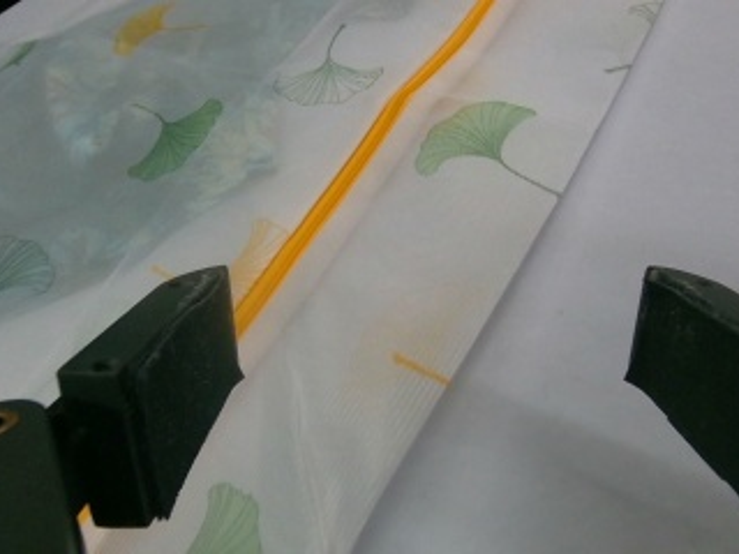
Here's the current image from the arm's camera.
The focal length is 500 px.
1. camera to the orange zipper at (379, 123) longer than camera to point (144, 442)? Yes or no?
yes
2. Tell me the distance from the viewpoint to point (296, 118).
I'd estimate 24.8 cm.
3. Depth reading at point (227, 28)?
That's 30.5 cm.
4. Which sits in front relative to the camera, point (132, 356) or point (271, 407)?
It's point (132, 356).
